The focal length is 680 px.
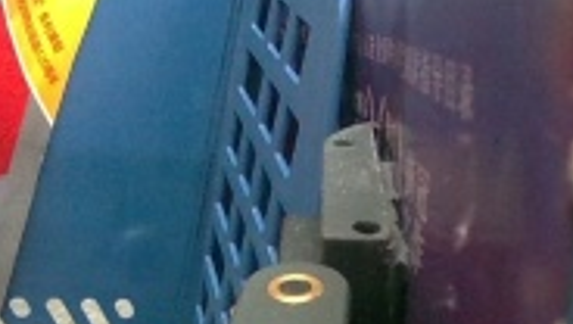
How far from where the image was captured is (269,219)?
5.91 inches

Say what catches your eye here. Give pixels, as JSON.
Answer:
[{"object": "rack divider", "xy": [281, 126]}]

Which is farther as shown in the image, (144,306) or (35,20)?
(144,306)

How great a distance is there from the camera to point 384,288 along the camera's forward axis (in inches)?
3.24

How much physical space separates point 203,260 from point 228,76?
0.192 ft

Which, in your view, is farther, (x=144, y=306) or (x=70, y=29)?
(x=144, y=306)

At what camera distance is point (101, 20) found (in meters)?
0.19

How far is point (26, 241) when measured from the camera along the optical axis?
0.703 feet

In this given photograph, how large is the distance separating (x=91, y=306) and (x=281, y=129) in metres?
0.12

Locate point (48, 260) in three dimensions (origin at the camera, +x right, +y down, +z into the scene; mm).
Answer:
(-74, 31, 219)

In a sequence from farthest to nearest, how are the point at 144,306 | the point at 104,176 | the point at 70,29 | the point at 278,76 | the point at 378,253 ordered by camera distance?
the point at 144,306, the point at 104,176, the point at 70,29, the point at 278,76, the point at 378,253

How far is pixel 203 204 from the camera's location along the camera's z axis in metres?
0.22

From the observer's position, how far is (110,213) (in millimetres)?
218

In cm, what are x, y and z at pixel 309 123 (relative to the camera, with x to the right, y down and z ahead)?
(0.4, -0.7, 12.2)

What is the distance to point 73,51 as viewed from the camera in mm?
193

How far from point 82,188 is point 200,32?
0.198 feet

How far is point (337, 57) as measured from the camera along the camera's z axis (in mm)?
110

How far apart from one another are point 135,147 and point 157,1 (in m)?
0.04
